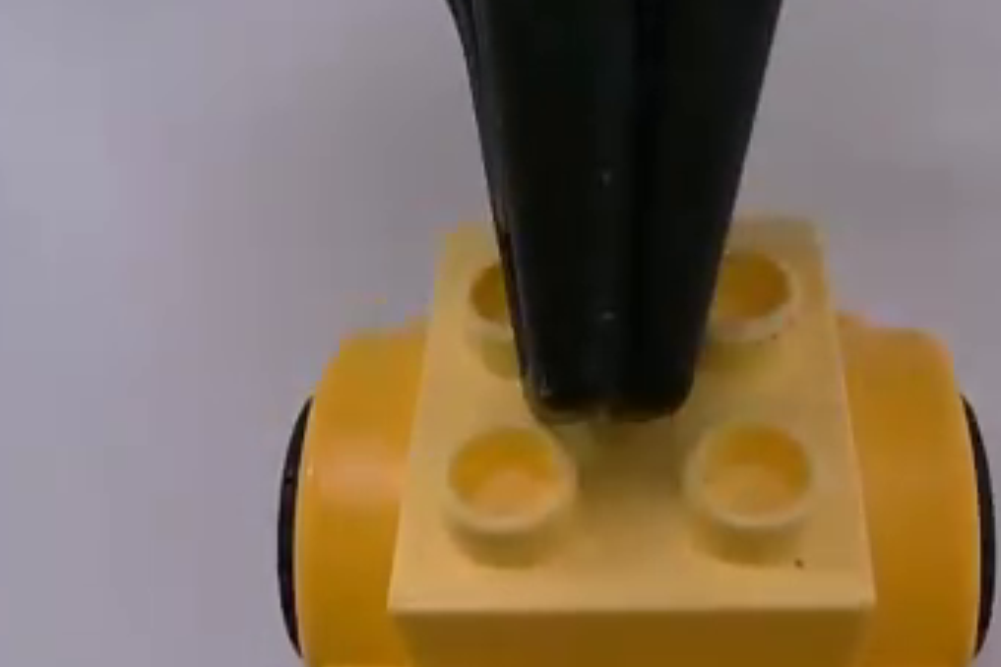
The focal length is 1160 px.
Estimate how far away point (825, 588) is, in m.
0.07
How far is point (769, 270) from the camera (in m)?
0.09
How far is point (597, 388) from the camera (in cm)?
7.4
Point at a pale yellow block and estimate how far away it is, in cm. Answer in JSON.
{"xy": [630, 656], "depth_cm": 7.7}
